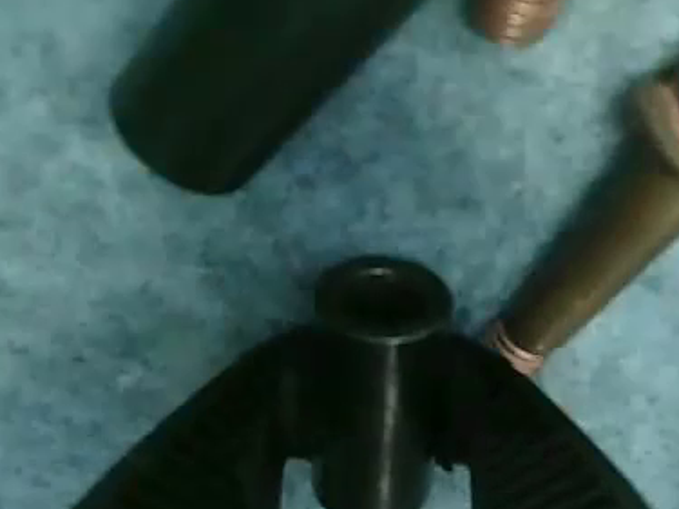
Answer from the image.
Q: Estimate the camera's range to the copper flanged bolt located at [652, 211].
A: 9.2 centimeters
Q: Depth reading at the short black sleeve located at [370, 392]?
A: 10.8 centimeters
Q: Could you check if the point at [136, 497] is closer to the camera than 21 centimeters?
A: yes
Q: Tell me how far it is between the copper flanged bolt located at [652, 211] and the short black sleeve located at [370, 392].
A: 4.3 centimeters
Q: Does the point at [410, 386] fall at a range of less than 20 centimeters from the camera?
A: yes
